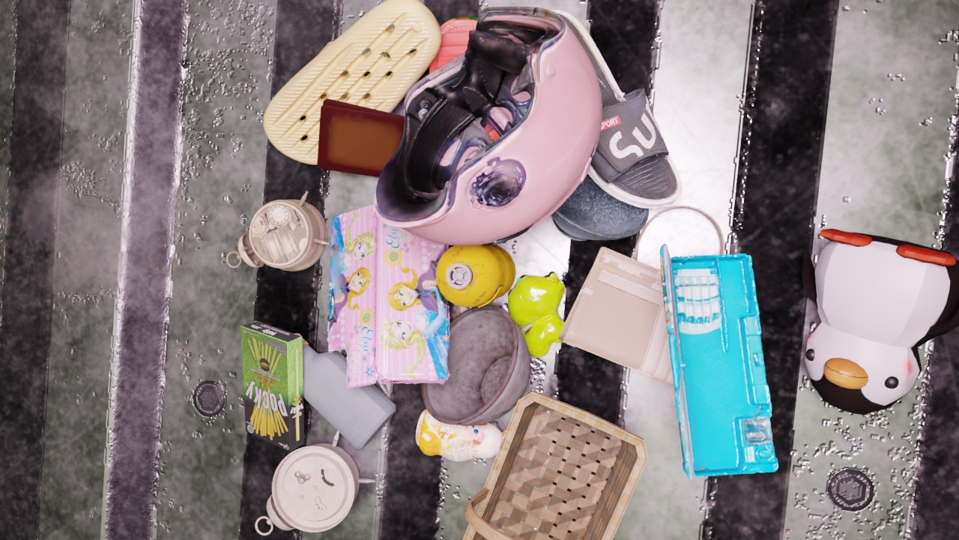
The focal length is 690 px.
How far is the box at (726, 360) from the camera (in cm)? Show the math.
Endpoints: (707, 256), (731, 474)
Physical size: about 22.4 cm
Size in the image = sqrt((731 - 707)^2 + (474 - 256)^2) = 219 px
Distance = focal length * physical size / size in the image = 690 * 22.4 / 219 = 70.6 cm
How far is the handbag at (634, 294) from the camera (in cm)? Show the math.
Endpoints: (689, 205), (622, 366)
Physical size: about 19.6 cm
Size in the image = sqrt((689 - 622)^2 + (366 - 205)^2) = 174 px
Distance = focal length * physical size / size in the image = 690 * 19.6 / 174 = 77.7 cm
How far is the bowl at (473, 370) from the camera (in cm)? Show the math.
Endpoints: (476, 308), (476, 425)
Physical size: about 13.6 cm
Size in the image = 425 - 308 = 117 px
Distance = focal length * physical size / size in the image = 690 * 13.6 / 117 = 80.2 cm
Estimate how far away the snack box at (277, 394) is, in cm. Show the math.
Endpoints: (272, 326), (274, 444)
Physical size: about 14.8 cm
Size in the image = sqrt((274 - 272)^2 + (444 - 326)^2) = 118 px
Distance = focal length * physical size / size in the image = 690 * 14.8 / 118 = 86.5 cm
